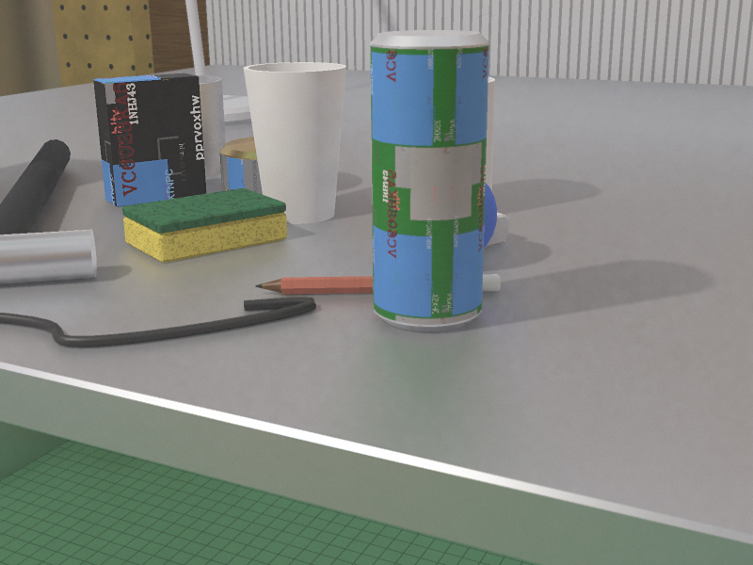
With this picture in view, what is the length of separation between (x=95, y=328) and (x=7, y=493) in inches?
61.47

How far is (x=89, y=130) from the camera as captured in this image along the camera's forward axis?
102.1cm

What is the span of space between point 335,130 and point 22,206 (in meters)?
0.204

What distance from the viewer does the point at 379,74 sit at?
0.413 meters

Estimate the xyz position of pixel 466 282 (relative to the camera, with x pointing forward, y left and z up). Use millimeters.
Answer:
(436, -42, 0)

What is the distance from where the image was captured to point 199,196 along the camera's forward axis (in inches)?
23.91

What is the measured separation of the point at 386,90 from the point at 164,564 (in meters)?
1.383

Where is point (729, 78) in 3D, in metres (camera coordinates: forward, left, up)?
(1.361, -0.510, 0.294)

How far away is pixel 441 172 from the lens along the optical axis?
414 mm

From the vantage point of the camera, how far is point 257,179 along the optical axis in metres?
0.695

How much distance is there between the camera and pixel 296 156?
61.4 cm

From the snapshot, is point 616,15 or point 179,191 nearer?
point 179,191

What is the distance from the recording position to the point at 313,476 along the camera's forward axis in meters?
0.348

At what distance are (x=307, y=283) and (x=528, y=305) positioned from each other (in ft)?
0.374

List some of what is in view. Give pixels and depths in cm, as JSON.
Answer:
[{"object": "cup", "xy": [297, 134], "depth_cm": 60.8}, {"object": "can", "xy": [428, 176], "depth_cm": 41.4}]

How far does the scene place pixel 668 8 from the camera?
137.1 cm

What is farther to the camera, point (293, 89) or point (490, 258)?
point (293, 89)
